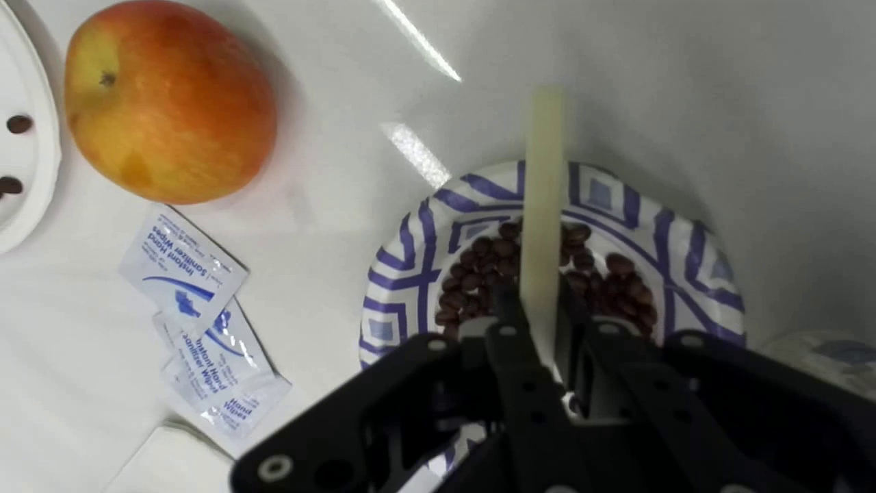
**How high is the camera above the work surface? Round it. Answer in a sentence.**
The camera is at 0.22 metres.

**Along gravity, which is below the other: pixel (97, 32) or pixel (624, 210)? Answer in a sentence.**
Pixel (624, 210) is lower.

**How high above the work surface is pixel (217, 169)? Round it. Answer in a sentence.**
It's 0.04 metres up.

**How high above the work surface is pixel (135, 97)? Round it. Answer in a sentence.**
It's 0.06 metres up.

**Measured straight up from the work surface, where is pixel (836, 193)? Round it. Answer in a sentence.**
It's 0.00 metres up.

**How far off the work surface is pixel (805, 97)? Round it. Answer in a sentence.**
It's 0.00 metres up.

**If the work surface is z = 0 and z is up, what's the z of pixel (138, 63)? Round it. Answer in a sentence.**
It's 0.06 metres up.

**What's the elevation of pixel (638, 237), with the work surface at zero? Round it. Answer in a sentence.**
Its height is 0.02 metres.

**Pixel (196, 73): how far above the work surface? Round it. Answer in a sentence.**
It's 0.05 metres up.

